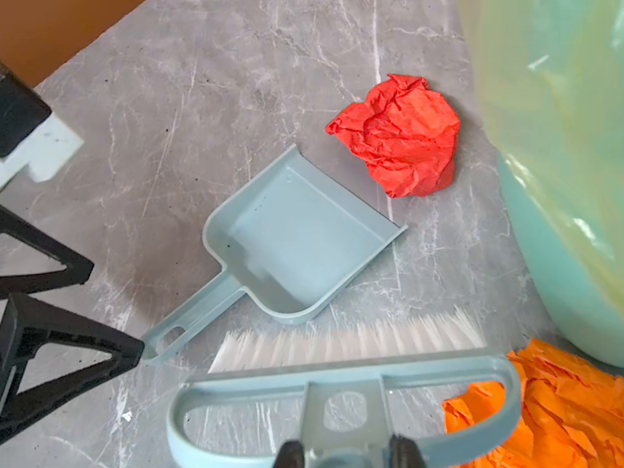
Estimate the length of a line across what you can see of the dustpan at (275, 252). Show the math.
Physical size ≈ 17.7 cm
Edges: (170, 355), (343, 187)
Size in pixels = √((343 − 170)² + (355 − 187)²) = 241 px
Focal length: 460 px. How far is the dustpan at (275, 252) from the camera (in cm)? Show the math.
Depth = focal length × physical size ÷ size in pixels = 460 × 17.7 ÷ 241 = 33.8 cm
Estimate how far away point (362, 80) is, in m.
0.446
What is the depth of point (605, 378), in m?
0.256
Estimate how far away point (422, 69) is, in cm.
43.8
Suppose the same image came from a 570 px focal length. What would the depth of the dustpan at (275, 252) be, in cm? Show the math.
Depth = focal length × physical size ÷ size in pixels = 570 × 17.7 ÷ 241 = 41.9 cm
